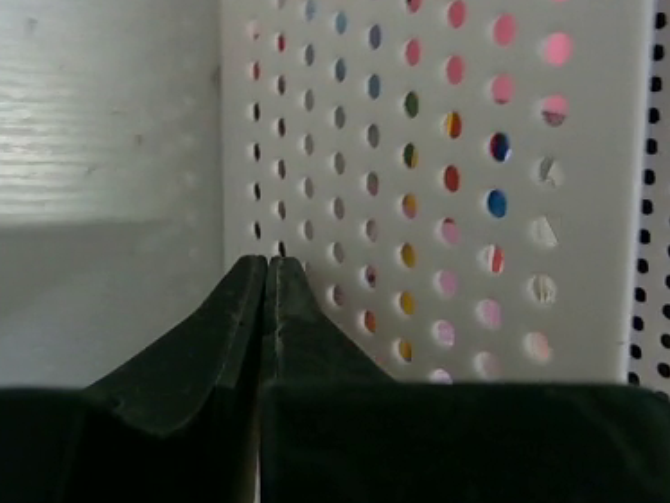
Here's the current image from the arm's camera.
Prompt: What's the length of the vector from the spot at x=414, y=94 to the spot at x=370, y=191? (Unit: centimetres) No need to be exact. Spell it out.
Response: two centimetres

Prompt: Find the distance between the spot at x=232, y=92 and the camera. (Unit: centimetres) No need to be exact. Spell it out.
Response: fifteen centimetres

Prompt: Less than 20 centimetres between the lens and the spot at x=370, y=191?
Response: yep

